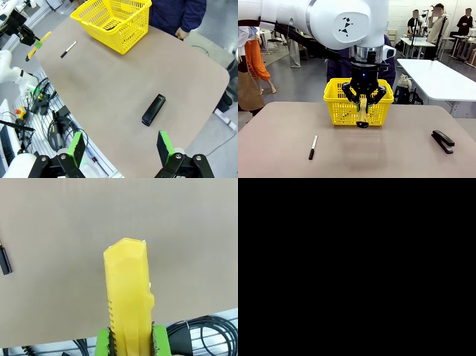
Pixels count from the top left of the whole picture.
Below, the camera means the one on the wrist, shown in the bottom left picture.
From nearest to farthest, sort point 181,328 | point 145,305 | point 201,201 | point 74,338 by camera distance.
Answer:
point 145,305 < point 201,201 < point 74,338 < point 181,328

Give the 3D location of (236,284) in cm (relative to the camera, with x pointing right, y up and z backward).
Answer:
(20.1, -2.9, -42.5)

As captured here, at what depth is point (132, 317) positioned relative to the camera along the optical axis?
5.50 inches

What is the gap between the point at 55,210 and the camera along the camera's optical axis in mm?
407

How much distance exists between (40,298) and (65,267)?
74mm

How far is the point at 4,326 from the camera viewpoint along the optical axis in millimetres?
459

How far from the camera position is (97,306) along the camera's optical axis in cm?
44.2

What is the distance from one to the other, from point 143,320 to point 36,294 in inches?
13.36

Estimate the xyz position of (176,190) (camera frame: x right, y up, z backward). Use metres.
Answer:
(0.088, 0.118, -0.393)

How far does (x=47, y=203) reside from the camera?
1.327 feet

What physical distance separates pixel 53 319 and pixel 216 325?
0.38m

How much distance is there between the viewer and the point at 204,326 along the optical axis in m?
0.59

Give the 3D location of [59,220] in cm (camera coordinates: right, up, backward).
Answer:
(-9.4, 7.4, -41.1)

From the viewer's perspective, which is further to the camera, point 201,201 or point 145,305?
point 201,201

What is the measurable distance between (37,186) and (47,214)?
4.9 centimetres

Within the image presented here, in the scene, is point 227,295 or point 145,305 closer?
point 145,305

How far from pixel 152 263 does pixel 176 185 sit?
12.8 centimetres

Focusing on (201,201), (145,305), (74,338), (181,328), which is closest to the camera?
(145,305)

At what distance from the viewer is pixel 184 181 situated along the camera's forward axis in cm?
38.9

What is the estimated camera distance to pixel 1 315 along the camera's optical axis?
0.45 m

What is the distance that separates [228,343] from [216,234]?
13.18 inches

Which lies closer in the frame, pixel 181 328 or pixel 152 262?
pixel 152 262

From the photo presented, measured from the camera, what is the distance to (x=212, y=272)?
42.1 cm
